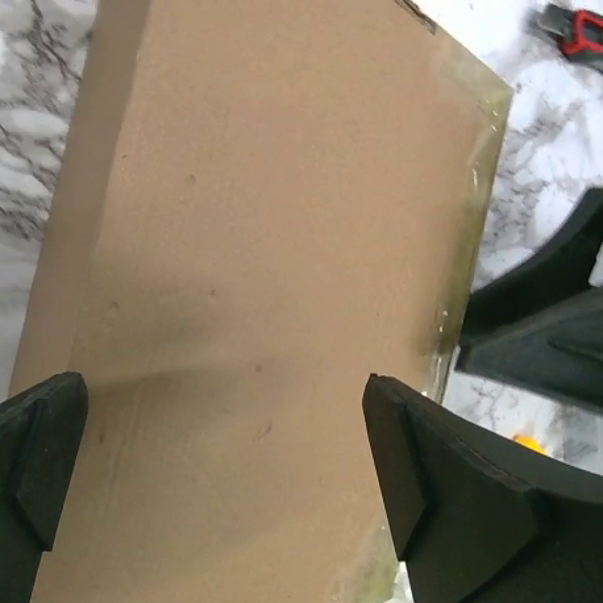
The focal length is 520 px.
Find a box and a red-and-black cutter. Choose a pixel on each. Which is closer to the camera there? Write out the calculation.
Box: at (263, 231), depth ≈ 18.4 cm
Red-and-black cutter: at (594, 40), depth ≈ 39.2 cm
Compare the depths: 18.4 < 39.2
Closer: box
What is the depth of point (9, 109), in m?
0.187
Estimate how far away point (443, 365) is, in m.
0.249
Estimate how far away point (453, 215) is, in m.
0.242
